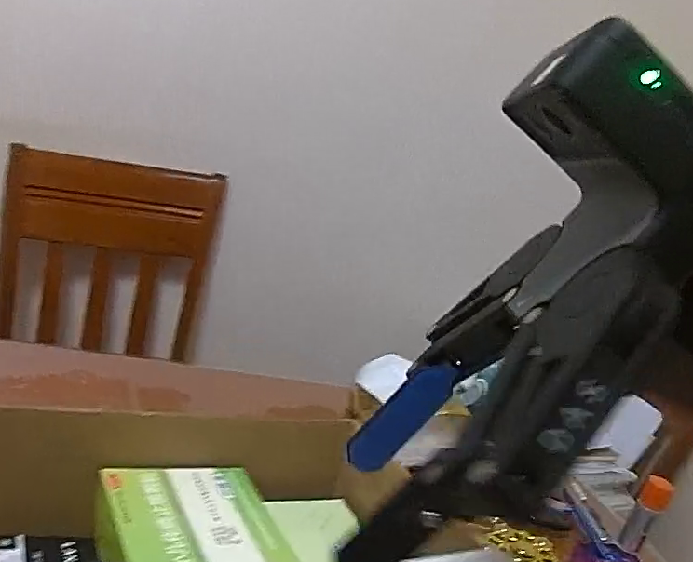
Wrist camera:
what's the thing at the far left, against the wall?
a brown wooden chair
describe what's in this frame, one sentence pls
A black gripper with a blue-tipped finger reaches in over a cluttered table with an open cardboard box holding a green and white package, with a wooden piece of furniture against a plain wall behind.
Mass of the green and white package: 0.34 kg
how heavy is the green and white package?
0.34 kg
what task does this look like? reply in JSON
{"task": "picking items from or placing items into a box", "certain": false}
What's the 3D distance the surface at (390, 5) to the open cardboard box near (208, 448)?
104.4 centimeters
